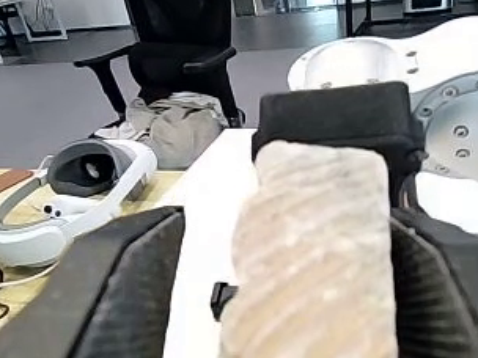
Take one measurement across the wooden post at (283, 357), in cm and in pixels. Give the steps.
Actual span: about 2.4 cm
Edge pixels: (220, 357), (397, 357)
Apparent span = 397 - 220 = 177 px
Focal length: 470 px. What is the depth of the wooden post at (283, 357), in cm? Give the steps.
Distance = focal length * actual span / apparent span = 470 * 2.4 / 177 = 6.4 cm
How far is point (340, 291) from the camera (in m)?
0.068
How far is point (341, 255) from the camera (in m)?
0.072
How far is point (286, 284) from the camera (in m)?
0.069
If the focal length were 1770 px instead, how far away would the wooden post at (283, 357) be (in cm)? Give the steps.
Distance = focal length * actual span / apparent span = 1770 * 2.4 / 177 = 24.0 cm
